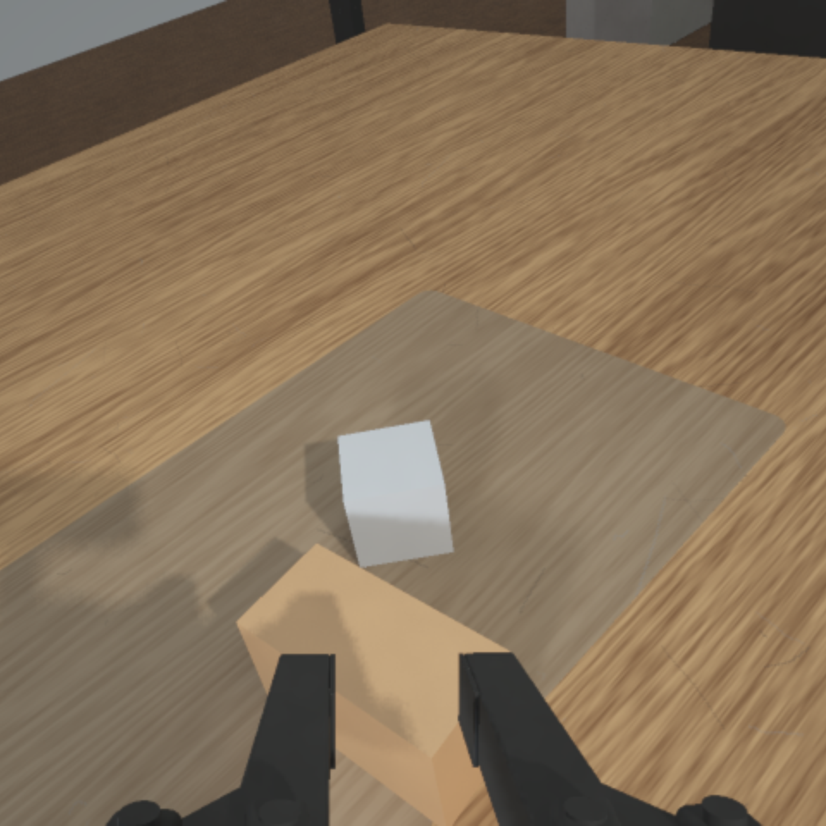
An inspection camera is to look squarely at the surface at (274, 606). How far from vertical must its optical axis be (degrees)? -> about 0 degrees
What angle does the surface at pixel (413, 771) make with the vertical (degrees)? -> about 0 degrees
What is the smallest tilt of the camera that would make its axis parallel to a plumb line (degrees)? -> about 51 degrees
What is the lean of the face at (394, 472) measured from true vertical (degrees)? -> about 90 degrees
